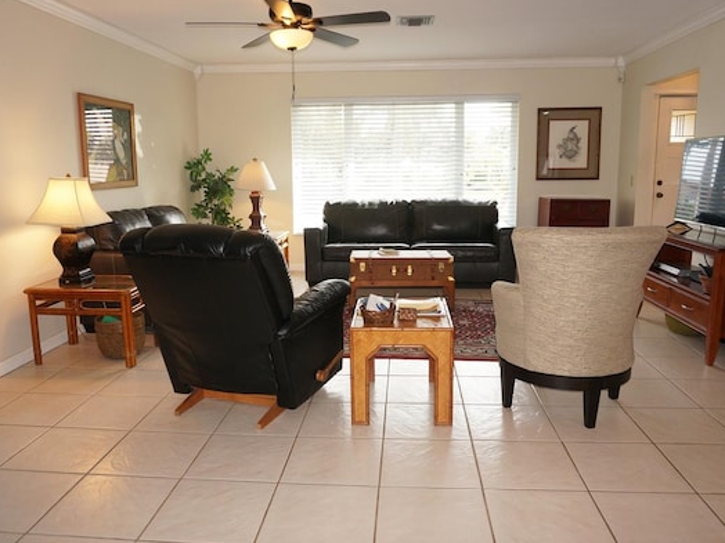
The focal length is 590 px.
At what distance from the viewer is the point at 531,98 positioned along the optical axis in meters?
7.02

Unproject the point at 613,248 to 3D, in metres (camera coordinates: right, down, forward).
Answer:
(1.15, -0.11, 2.70)

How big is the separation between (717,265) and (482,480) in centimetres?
233

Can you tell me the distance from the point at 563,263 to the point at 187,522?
1971 mm

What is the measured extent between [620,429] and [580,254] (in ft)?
3.24

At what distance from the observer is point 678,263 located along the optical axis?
4857 mm

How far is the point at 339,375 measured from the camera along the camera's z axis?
12.7 feet

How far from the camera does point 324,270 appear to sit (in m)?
6.22

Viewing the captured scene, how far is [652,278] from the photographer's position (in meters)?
4.68

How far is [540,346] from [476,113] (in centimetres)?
476

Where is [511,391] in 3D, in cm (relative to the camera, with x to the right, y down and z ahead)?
(82, 67, 327)

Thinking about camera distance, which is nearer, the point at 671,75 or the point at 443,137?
the point at 671,75

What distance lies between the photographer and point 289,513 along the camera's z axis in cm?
232

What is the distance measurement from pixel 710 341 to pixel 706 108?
2203 millimetres

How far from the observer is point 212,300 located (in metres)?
2.71

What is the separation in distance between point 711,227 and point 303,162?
4.60 m

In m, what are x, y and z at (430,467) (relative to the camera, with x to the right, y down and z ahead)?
(0.31, 0.88, 2.65)

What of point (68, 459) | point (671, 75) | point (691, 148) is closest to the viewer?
point (68, 459)

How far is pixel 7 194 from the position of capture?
3.87m

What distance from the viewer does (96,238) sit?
177 inches

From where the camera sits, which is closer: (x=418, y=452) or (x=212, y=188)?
(x=418, y=452)

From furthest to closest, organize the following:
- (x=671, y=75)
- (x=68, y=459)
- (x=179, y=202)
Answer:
(x=179, y=202), (x=671, y=75), (x=68, y=459)

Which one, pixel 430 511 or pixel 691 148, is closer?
pixel 430 511
